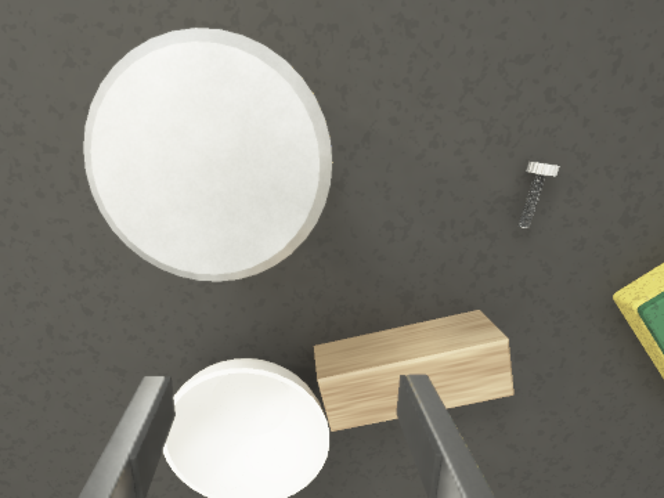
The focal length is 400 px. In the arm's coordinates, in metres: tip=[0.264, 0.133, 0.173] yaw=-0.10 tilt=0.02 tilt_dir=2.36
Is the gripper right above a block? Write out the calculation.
Block: at (419, 347)
Spot straight below the gripper: (287, 244)
Error right in the image: about 0.075 m
Error up in the image: about -0.053 m
Image right, in the arm's axes = (cos(yaw), sin(yaw)) = (cos(-0.10), sin(-0.10)) = (0.995, -0.100)
Image up, in the arm's axes = (-sin(yaw), cos(yaw)) = (0.100, 0.995)
Move = error right * image right + error up * image up = 0.075 * (0.995, -0.100) + (-0.053) * (0.100, 0.995) = (0.069, -0.060) m
Goal = tip + move = (0.264, 0.133) + (0.069, -0.060) = (0.333, 0.073) m
Distance to move = sqrt(0.069^2 + (-0.060)^2) = 0.091 m
Lined up (within 0.02 m)? 0.091 >= 0.02, so no
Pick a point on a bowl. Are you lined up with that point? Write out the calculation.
Bowl: at (246, 432)
Spot straight below the gripper: (287, 244)
Error right in the image: about -0.029 m
Error up in the image: about -0.134 m
Image right, in the arm's axes = (cos(yaw), sin(yaw)) = (cos(-0.10), sin(-0.10)) = (0.995, -0.100)
Image up, in the arm's axes = (-sin(yaw), cos(yaw)) = (0.100, 0.995)
Move = error right * image right + error up * image up = -0.029 * (0.995, -0.100) + (-0.134) * (0.100, 0.995) = (-0.042, -0.130) m
Goal = tip + move = (0.264, 0.133) + (-0.042, -0.130) = (0.222, 0.003) m
Distance to move = sqrt((-0.042)^2 + (-0.130)^2) = 0.137 m
Lined up (within 0.02 m)? 0.137 >= 0.02, so no
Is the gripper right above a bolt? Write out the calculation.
Bolt: at (536, 190)
Spot straight below the gripper: (287, 244)
Error right in the image: about 0.134 m
Error up in the image: about 0.034 m
Image right, in the arm's axes = (cos(yaw), sin(yaw)) = (cos(-0.10), sin(-0.10)) = (0.995, -0.100)
Image up, in the arm's axes = (-sin(yaw), cos(yaw)) = (0.100, 0.995)
Move = error right * image right + error up * image up = 0.134 * (0.995, -0.100) + 0.034 * (0.100, 0.995) = (0.137, 0.020) m
Goal = tip + move = (0.264, 0.133) + (0.137, 0.020) = (0.401, 0.153) m
Distance to move = sqrt(0.137^2 + 0.020^2) = 0.138 m
Lined up (within 0.02 m)? 0.138 >= 0.02, so no
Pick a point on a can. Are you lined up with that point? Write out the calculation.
Can: at (208, 154)
Spot straight below the gripper: (287, 244)
Error right in the image: about -0.022 m
Error up in the image: about 0.060 m
Image right, in the arm's axes = (cos(yaw), sin(yaw)) = (cos(-0.10), sin(-0.10)) = (0.995, -0.100)
Image up, in the arm's axes = (-sin(yaw), cos(yaw)) = (0.100, 0.995)
Move = error right * image right + error up * image up = -0.022 * (0.995, -0.100) + 0.060 * (0.100, 0.995) = (-0.016, 0.062) m
Goal = tip + move = (0.264, 0.133) + (-0.016, 0.062) = (0.248, 0.195) m
Distance to move = sqrt((-0.016)^2 + 0.062^2) = 0.064 m
Lined up (within 0.02 m)? 0.064 >= 0.02, so no
